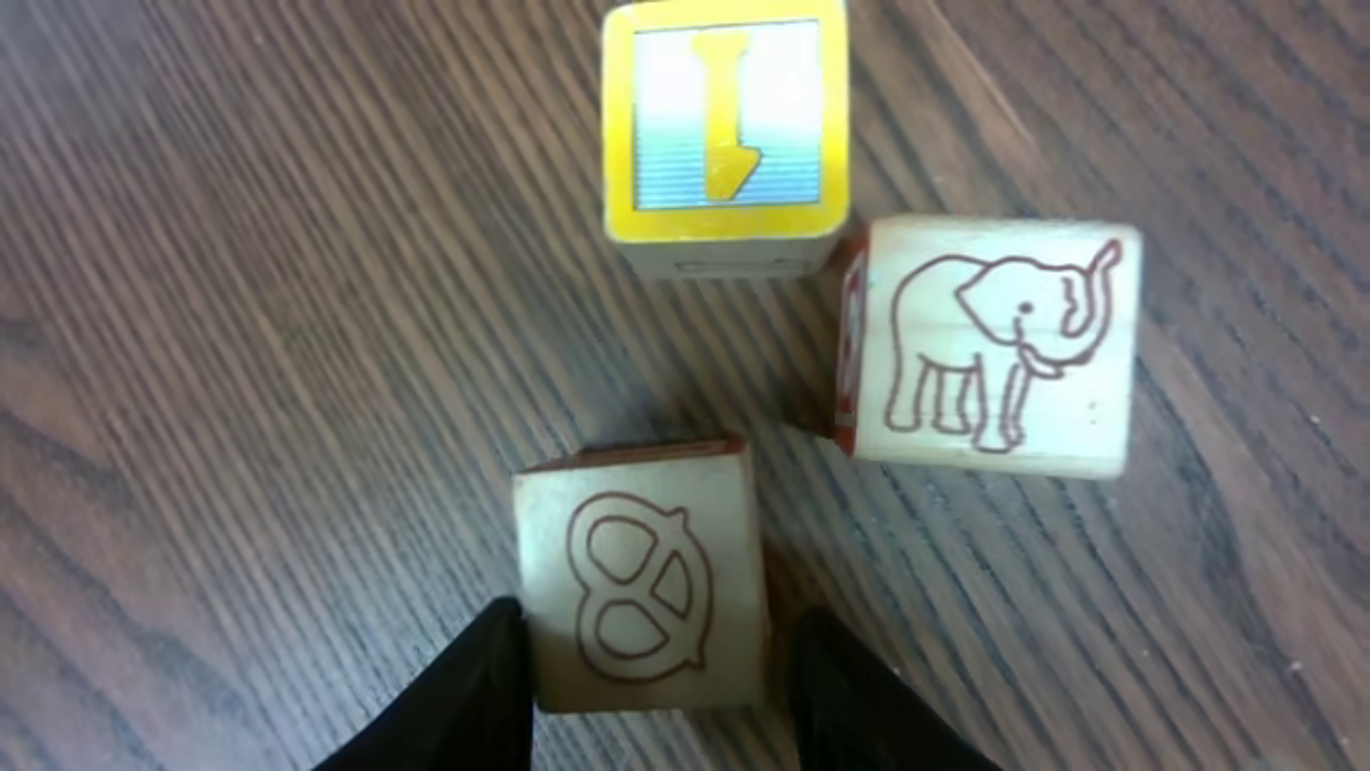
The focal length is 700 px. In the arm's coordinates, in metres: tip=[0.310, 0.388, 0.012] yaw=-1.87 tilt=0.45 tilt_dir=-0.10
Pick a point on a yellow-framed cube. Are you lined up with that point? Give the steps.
Yellow-framed cube: pixel (726, 133)
Spot straight below the gripper: (677, 638)
Gap right in the picture ≈ 0.007 m
Gap up in the picture ≈ 0.065 m
Picture right, in the arm's axes = (cos(yaw), sin(yaw)) = (cos(-1.87), sin(-1.87)) = (-0.295, -0.956)
Picture up, in the arm's axes = (-sin(yaw), cos(yaw)) = (0.956, -0.295)
Move = gap right × picture right + gap up × picture up = 0.007 × (-0.295, -0.956) + 0.065 × (0.956, -0.295) = (0.060, -0.026) m
Goal = tip + move = (0.310, 0.388) + (0.060, -0.026) = (0.370, 0.362) m
Length of the move = √(0.060² + (-0.026)²) = 0.065 m
Lined up (within 0.02 m)? 0.065 ≥ 0.02, so no
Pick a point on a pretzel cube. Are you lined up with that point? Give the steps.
Pretzel cube: pixel (638, 577)
Spot straight below the gripper: (677, 638)
Gap right in the picture ≈ -0.004 m
Gap up in the picture ≈ 0.011 m
Picture right, in the arm's axes = (cos(yaw), sin(yaw)) = (cos(-1.87), sin(-1.87)) = (-0.295, -0.956)
Picture up, in the arm's axes = (-sin(yaw), cos(yaw)) = (0.956, -0.295)
Move = gap right × picture right + gap up × picture up = -0.004 × (-0.295, -0.956) + 0.011 × (0.956, -0.295) = (0.012, 0.001) m
Goal = tip + move = (0.310, 0.388) + (0.012, 0.001) = (0.322, 0.389) m
Length of the move = √(0.012² + 0.001²) = 0.012 m
Lined up (within 0.02 m)? 0.012 < 0.02, so yes
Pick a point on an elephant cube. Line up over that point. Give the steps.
Elephant cube: pixel (990, 348)
Spot straight below the gripper: (677, 638)
Gap right in the picture ≈ 0.037 m
Gap up in the picture ≈ 0.039 m
Picture right, in the arm's axes = (cos(yaw), sin(yaw)) = (cos(-1.87), sin(-1.87)) = (-0.295, -0.956)
Picture up, in the arm's axes = (-sin(yaw), cos(yaw)) = (0.956, -0.295)
Move = gap right × picture right + gap up × picture up = 0.037 × (-0.295, -0.956) + 0.039 × (0.956, -0.295) = (0.026, -0.047) m
Goal = tip + move = (0.310, 0.388) + (0.026, -0.047) = (0.336, 0.341) m
Length of the move = √(0.026² + (-0.047)²) = 0.054 m
Lined up before moving (within 0.02 m)? 0.054 ≥ 0.02, so no
